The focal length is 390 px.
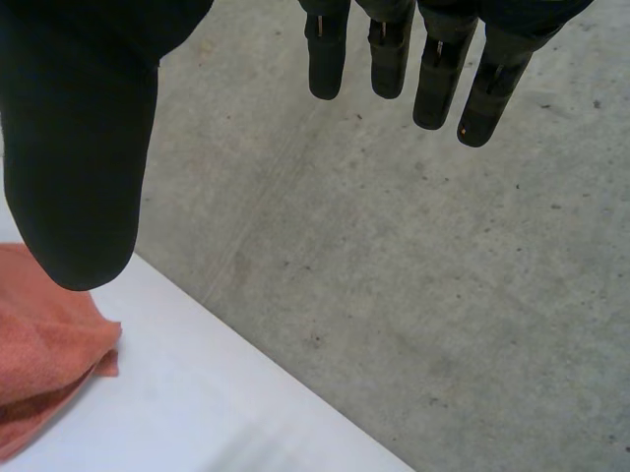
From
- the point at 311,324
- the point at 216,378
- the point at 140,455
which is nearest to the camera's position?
the point at 140,455

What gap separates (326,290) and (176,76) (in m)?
0.497

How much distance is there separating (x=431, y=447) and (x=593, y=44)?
24.97 inches

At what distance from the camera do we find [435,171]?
23.55 inches

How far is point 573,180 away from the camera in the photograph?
54.4cm

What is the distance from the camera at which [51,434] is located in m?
0.326

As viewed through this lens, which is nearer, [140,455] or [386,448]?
[140,455]

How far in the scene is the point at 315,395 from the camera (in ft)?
2.079

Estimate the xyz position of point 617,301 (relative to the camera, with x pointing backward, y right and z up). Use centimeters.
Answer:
(-52.5, 41.9, -9.4)

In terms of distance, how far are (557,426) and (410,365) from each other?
0.699ft

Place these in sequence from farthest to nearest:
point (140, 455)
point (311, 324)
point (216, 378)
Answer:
point (311, 324) → point (216, 378) → point (140, 455)

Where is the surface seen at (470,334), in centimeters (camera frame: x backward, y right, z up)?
(-57.9, 23.7, -15.3)

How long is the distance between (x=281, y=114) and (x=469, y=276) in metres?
0.409

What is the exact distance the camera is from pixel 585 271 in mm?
537

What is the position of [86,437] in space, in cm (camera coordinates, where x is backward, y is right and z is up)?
(-33.9, -19.9, -18.1)

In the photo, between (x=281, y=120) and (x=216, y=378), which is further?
(x=281, y=120)

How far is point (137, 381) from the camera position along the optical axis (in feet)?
1.434

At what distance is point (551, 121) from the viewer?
0.554 meters

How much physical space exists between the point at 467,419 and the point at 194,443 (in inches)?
15.78

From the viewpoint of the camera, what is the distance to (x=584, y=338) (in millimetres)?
535

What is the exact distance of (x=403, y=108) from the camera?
0.615m

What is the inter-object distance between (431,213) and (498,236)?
101 millimetres

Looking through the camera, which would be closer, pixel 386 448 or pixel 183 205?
pixel 386 448
